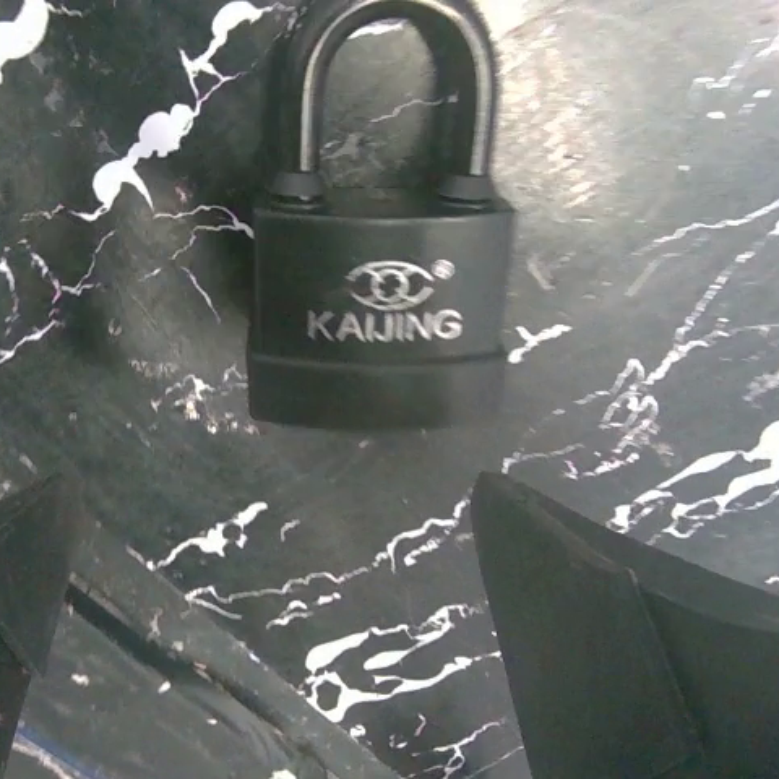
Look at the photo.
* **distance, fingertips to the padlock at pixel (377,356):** 0.038m
